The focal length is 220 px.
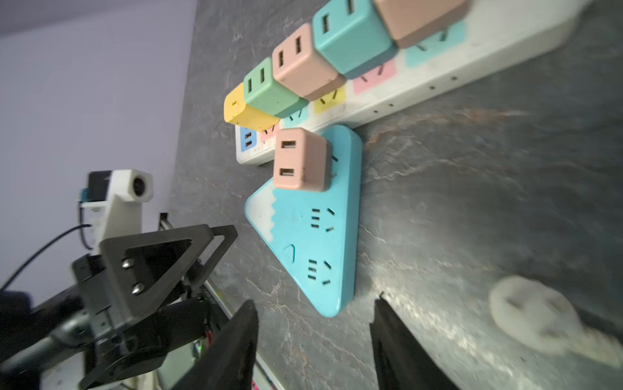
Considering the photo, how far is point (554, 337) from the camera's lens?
0.10 meters

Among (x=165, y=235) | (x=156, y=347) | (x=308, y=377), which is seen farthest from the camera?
(x=156, y=347)

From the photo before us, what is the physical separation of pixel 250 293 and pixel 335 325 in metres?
0.14

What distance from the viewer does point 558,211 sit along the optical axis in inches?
4.77

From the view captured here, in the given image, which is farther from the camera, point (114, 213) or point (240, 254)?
point (240, 254)

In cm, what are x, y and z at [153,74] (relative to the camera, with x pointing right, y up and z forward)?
(-34.1, 23.1, 46.8)

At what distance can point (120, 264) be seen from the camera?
0.17 m

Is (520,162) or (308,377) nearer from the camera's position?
(520,162)

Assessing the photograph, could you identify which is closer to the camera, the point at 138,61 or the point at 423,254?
the point at 423,254

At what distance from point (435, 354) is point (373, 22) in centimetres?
20.9

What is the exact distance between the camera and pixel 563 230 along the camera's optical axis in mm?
120

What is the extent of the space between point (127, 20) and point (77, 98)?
16.7cm

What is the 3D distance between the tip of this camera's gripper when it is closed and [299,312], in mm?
165

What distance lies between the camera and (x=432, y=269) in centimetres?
16.0

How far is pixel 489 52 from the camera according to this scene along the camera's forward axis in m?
0.12

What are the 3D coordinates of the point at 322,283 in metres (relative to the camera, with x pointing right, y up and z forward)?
(0.009, -0.073, 0.185)

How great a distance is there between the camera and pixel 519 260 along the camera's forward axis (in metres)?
0.13

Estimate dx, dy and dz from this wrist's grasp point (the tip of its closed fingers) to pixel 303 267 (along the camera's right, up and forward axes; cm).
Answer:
(-0.8, -1.3, 9.9)

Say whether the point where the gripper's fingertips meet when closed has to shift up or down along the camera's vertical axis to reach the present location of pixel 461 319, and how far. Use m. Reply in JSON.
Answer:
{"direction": "down", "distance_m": 0.031}

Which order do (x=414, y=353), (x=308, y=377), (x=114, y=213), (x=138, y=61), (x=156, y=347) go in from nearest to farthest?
(x=414, y=353), (x=114, y=213), (x=308, y=377), (x=156, y=347), (x=138, y=61)

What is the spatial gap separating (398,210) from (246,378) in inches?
5.63

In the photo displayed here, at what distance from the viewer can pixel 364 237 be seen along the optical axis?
19.6 cm

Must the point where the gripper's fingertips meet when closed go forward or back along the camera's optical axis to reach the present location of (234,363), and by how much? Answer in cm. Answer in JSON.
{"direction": "back", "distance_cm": 2.2}

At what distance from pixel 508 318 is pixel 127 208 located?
0.32 metres

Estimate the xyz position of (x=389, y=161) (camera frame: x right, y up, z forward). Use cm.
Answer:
(6.5, 2.3, 18.3)

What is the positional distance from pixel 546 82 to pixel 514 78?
0.01m

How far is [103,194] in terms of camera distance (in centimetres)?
21.3
